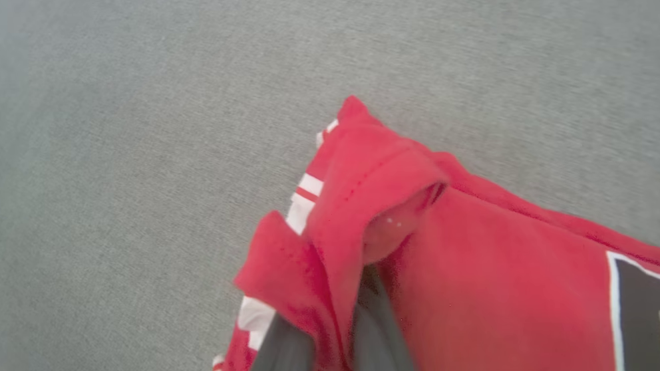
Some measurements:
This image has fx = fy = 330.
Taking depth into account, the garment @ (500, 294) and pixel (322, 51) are 189mm apart.
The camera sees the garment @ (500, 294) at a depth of 131mm.
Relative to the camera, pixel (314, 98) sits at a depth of 221mm.
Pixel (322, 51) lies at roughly 234mm from the camera.
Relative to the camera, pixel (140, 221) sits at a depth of 220mm.
